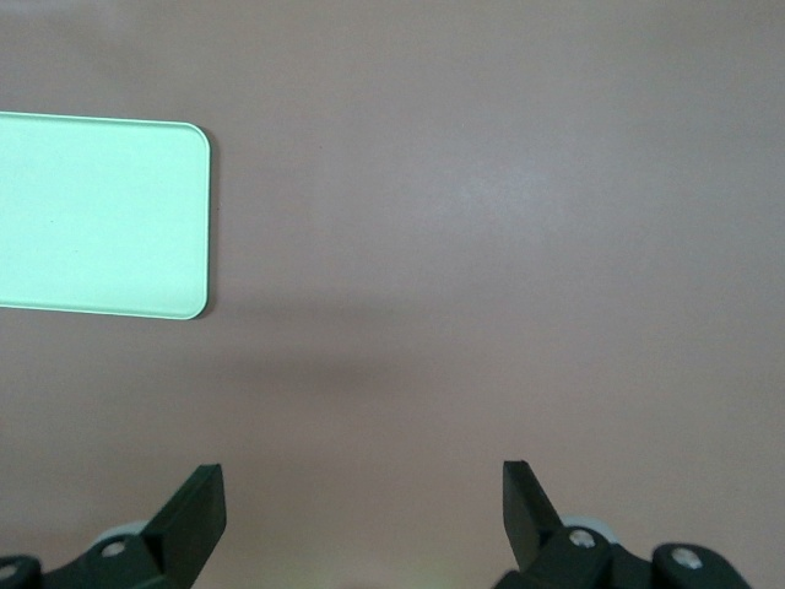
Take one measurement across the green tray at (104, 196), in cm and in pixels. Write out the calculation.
True size: about 26.5 cm
Edge pixels: (98, 312), (107, 120)
Size in the image = sqrt((107 - 98)^2 + (312 - 120)^2) = 192 px
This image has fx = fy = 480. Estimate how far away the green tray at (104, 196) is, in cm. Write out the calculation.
Depth = focal length * true size / size in the image = 480 * 26.5 / 192 = 66.2 cm
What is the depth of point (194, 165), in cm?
63.8
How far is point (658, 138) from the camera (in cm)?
61.3
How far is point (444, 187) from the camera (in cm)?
63.1
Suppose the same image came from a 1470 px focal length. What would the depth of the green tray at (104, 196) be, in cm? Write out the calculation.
Depth = focal length * true size / size in the image = 1470 * 26.5 / 192 = 202.9 cm
